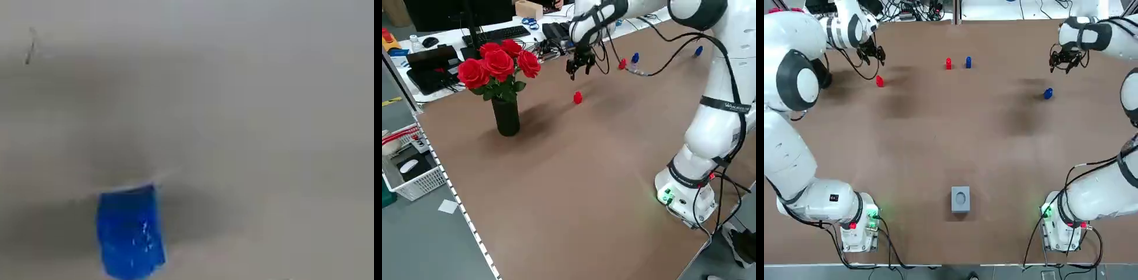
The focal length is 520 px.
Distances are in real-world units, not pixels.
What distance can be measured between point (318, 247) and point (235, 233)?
0.163 feet

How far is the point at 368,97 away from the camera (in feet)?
0.947

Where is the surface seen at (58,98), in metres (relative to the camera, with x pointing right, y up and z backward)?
(-0.069, 0.022, -0.274)

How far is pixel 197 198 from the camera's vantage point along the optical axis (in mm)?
295

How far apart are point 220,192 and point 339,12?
11.7cm

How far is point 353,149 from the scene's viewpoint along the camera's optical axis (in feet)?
0.969

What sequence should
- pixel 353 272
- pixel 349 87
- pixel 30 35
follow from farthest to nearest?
1. pixel 353 272
2. pixel 349 87
3. pixel 30 35

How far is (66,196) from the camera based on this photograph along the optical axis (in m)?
0.288

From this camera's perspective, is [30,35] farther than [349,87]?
No

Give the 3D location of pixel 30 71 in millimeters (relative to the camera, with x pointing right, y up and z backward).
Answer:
(-83, 36, -270)

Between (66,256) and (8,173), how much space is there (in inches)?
2.28

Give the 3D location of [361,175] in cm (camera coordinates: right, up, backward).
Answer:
(9.8, -2.0, -30.0)

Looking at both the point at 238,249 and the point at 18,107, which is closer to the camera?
the point at 18,107

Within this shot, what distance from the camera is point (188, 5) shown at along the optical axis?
0.269m

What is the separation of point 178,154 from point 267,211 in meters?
0.061

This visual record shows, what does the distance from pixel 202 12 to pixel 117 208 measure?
111mm

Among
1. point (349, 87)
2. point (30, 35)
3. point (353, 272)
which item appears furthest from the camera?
point (353, 272)

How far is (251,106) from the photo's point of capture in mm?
285

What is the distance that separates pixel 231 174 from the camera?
0.293 m

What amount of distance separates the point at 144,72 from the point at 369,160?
13.6 centimetres

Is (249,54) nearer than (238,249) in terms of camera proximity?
Yes

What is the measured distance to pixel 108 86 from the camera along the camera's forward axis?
275 mm

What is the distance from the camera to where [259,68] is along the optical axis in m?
0.280
